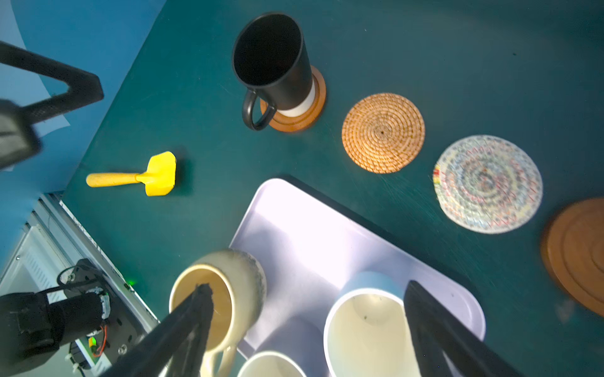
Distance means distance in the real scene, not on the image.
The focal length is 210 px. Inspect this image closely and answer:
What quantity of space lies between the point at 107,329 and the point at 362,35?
23.95 inches

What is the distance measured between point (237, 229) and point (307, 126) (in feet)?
0.59

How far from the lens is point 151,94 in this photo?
1.444 ft

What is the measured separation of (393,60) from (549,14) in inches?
7.25

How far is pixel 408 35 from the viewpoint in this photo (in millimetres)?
307

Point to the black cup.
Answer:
[272, 62]

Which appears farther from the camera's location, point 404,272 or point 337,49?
point 337,49

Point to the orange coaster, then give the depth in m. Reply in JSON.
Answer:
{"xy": [383, 132], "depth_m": 0.293}

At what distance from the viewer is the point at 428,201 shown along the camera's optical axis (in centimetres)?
26.6

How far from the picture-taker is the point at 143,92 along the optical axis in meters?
0.45

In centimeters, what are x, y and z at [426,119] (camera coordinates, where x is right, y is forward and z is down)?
(16.4, 28.2, -6.7)

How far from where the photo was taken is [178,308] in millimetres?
76

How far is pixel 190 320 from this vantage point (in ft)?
0.25

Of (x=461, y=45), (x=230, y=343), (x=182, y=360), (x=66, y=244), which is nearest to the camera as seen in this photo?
(x=182, y=360)

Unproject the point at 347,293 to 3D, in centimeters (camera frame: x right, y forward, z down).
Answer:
(3.8, 18.0, 9.5)

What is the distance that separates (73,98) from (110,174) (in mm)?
363

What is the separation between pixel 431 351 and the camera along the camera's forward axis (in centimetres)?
7.6

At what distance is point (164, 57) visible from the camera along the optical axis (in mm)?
447

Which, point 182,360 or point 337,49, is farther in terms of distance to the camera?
point 337,49
